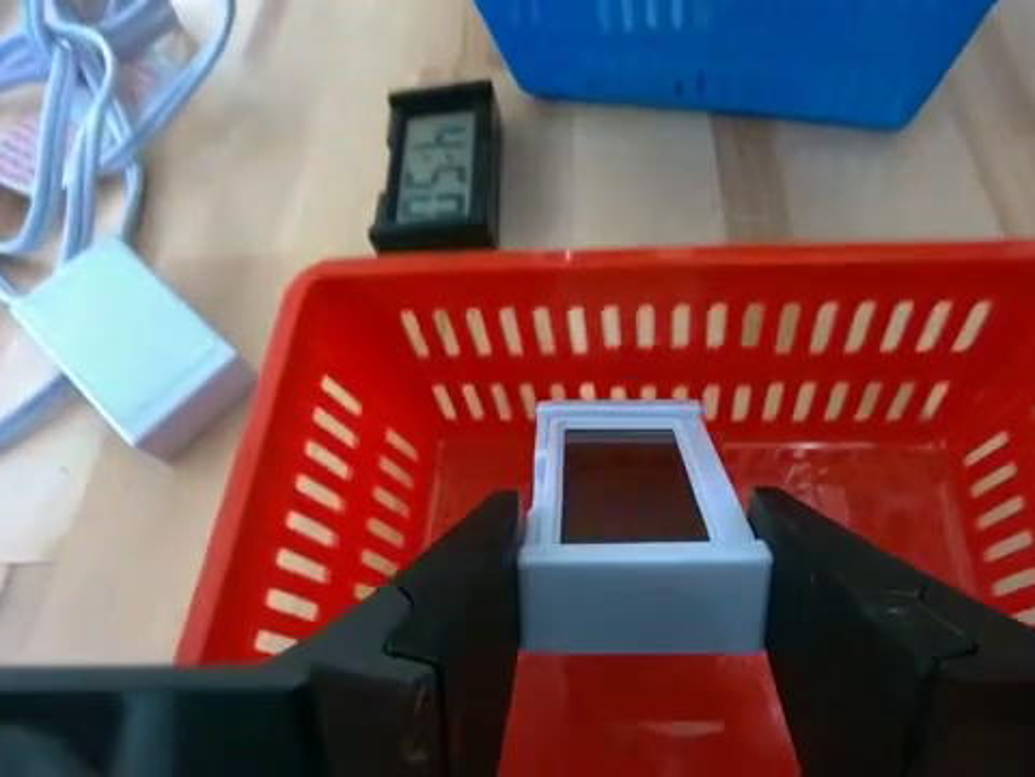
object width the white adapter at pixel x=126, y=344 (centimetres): 3.4
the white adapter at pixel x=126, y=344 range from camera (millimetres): 186
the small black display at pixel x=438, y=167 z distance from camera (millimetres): 210
